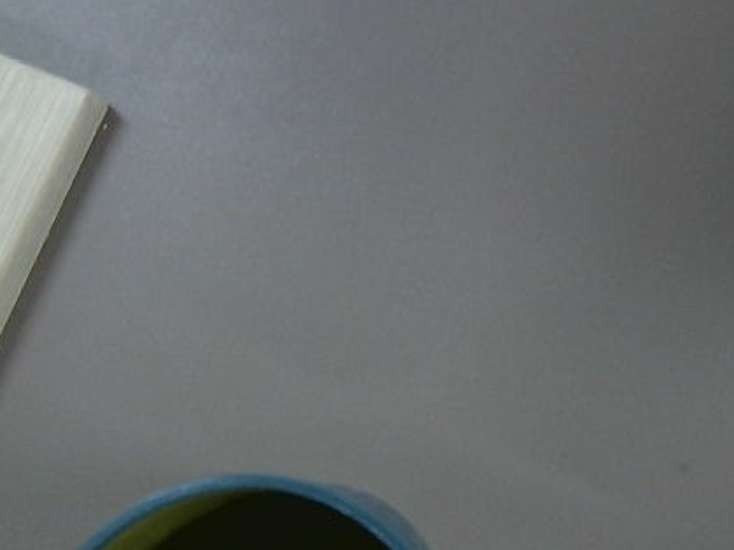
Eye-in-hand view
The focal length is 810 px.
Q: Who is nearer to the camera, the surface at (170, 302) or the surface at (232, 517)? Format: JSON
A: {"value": "surface at (232, 517)"}
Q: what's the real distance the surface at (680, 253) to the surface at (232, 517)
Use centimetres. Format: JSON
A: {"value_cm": 18.6}
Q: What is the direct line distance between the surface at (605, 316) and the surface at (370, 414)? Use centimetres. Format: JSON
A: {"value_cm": 9.7}
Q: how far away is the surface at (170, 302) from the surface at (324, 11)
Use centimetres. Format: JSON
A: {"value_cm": 13.8}
